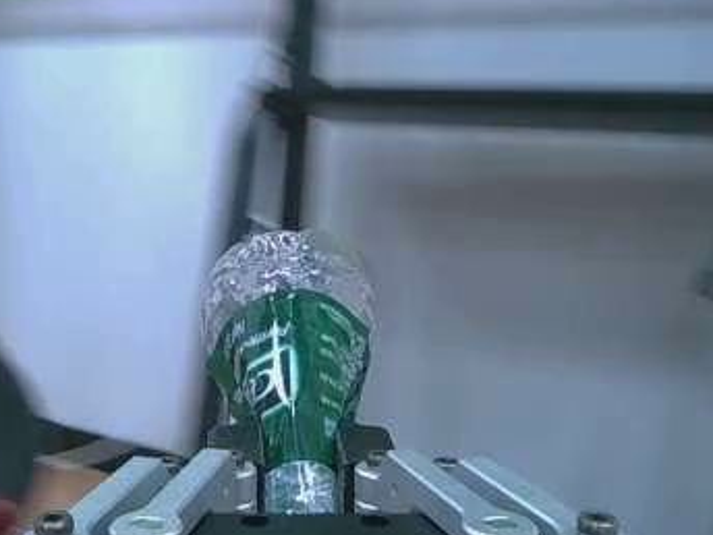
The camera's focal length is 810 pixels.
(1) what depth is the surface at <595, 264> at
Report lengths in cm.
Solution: 99.8
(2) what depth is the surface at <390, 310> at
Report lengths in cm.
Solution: 109.1
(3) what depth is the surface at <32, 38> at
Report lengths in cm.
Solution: 127.2
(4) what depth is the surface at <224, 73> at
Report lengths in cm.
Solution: 115.5
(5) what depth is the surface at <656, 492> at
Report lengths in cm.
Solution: 99.3
